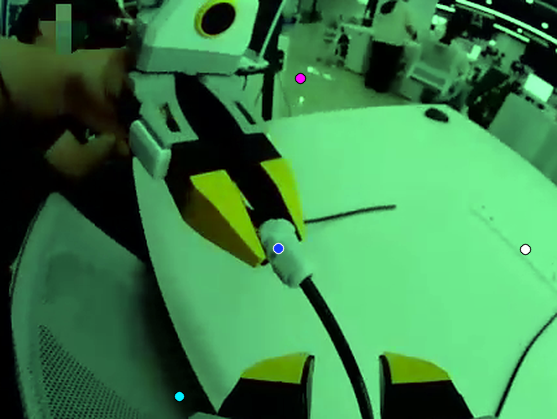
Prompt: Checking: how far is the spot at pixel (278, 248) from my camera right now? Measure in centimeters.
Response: Approximately 12.2 cm.

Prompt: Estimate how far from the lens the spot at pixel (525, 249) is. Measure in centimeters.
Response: About 39.2 cm from the camera.

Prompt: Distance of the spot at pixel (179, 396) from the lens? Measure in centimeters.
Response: About 23.0 cm.

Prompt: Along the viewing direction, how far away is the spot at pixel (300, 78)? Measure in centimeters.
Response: Somewhere near 331.0 cm.

